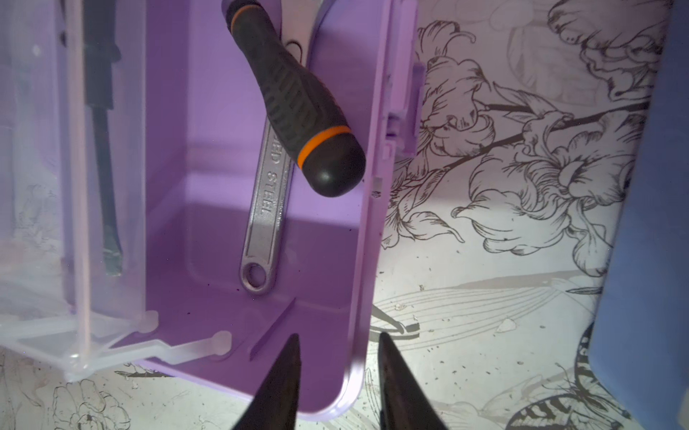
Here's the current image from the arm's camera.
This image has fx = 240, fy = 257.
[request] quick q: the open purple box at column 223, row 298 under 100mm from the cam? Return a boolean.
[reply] False
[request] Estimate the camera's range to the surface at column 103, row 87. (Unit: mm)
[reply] 90mm.
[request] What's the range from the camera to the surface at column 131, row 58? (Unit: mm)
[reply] 98mm.
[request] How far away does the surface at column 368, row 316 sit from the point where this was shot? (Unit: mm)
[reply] 90mm.
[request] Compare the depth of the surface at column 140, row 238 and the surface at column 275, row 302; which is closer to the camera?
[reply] The surface at column 140, row 238.
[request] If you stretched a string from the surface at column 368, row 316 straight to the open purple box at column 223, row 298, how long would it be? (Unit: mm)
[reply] 123mm.
